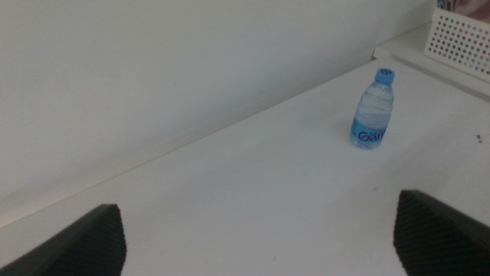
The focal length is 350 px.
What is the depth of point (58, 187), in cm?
62.7
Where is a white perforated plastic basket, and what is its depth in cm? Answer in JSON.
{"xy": [458, 39], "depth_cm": 87.9}
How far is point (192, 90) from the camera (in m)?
0.702
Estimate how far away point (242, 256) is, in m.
0.522
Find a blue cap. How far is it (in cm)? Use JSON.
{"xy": [385, 75], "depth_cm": 61.2}
